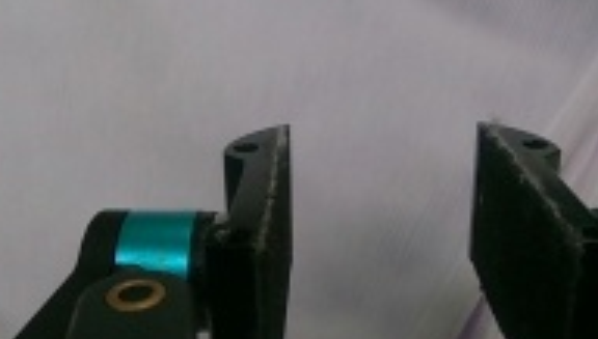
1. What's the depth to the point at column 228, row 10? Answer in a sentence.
The range from the camera to the point at column 228, row 10 is 21.2 centimeters.
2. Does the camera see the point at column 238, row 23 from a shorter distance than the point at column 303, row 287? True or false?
False.
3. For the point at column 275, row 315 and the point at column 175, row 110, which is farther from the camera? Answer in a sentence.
As for the point at column 275, row 315 and the point at column 175, row 110, the farther away is the point at column 175, row 110.
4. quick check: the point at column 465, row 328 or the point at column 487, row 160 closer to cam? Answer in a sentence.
The nearer to the camera, of the point at column 465, row 328 and the point at column 487, row 160, is the point at column 487, row 160.
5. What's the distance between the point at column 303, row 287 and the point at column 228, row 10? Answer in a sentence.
The real-world distance between the point at column 303, row 287 and the point at column 228, row 10 is approximately 9.9 centimeters.
